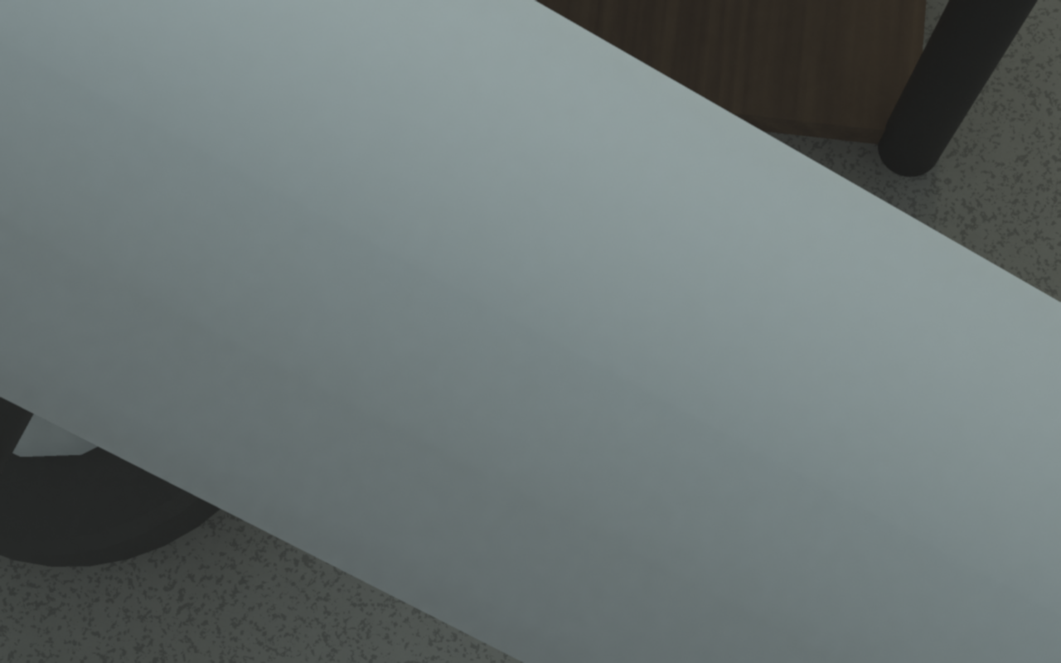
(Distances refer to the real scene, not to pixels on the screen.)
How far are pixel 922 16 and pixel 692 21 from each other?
76 millimetres

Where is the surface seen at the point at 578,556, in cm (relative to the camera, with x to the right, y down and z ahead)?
(0.6, 2.7, 20.0)

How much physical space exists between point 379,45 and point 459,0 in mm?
15

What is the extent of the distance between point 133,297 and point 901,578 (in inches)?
3.77

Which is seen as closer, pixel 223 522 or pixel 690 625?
pixel 690 625

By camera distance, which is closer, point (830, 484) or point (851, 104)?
point (830, 484)

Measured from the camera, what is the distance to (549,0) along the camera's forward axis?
1.815 feet

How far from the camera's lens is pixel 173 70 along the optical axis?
0.18 m

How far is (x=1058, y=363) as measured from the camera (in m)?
0.21

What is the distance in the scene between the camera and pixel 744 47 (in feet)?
1.80

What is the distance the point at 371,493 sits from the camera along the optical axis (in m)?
0.20

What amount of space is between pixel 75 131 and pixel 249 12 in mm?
23

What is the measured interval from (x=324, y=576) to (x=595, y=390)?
1.114ft

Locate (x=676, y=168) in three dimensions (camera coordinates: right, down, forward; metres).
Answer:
(0.018, -0.020, 0.203)

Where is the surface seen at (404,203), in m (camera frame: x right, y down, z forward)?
(-0.014, -0.015, 0.189)

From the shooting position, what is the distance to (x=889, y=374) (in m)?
0.20

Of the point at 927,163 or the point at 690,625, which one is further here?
the point at 927,163

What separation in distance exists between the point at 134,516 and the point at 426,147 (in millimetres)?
323

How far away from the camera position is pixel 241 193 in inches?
7.32

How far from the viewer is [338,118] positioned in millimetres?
189

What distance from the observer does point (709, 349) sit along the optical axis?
0.642 ft
